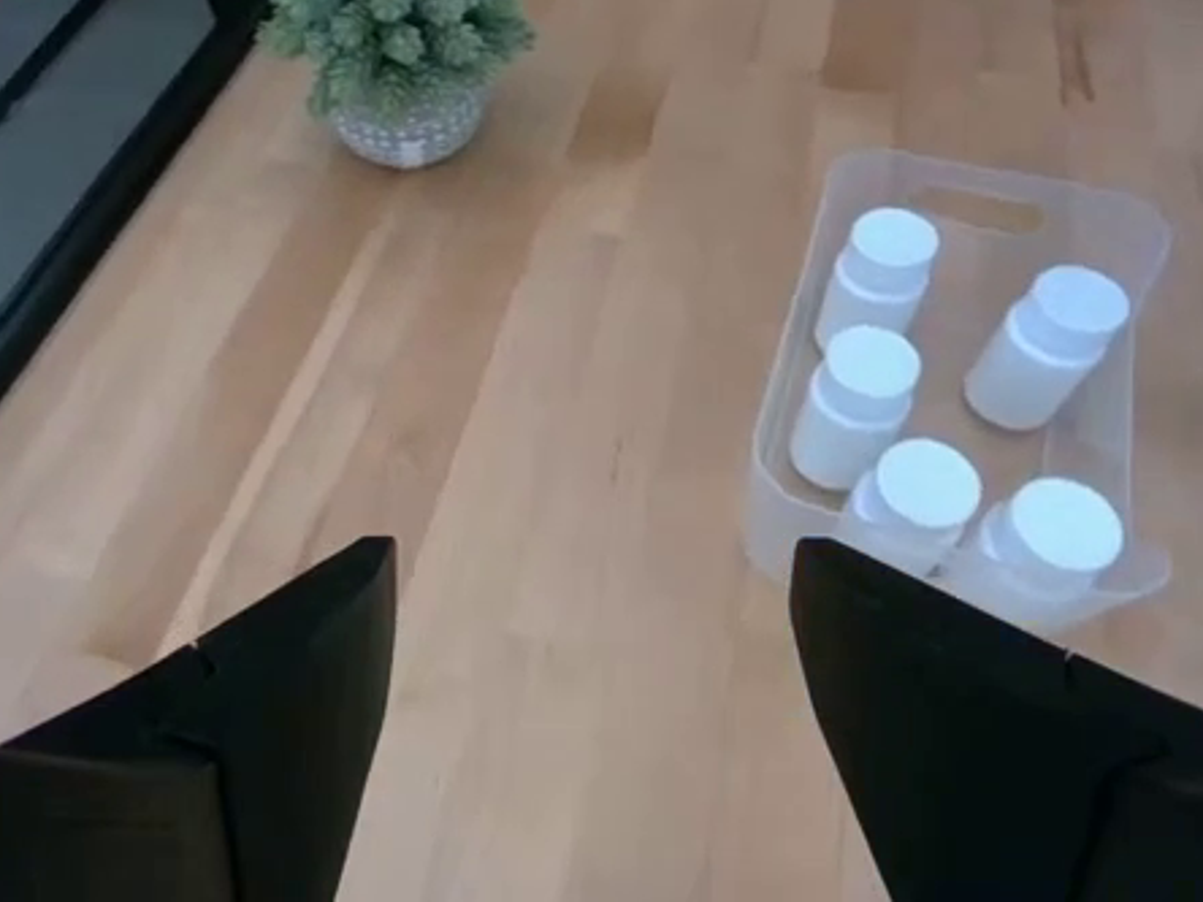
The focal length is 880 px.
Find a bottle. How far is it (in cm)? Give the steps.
Pixel: (1049, 345)
Opposite edges: (983, 419), (1104, 276)
Size in pixels = √((1104 − 983)² + (419 − 276)²) = 187 px
True size ≈ 8.1 cm
Distance = focal length × true size / size in pixels = 880 × 8.1 / 187 = 38.1 cm
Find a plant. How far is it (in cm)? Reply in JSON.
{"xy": [399, 6], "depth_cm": 44.4}
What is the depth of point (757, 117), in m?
0.56
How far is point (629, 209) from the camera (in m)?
0.52
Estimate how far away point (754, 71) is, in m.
0.58
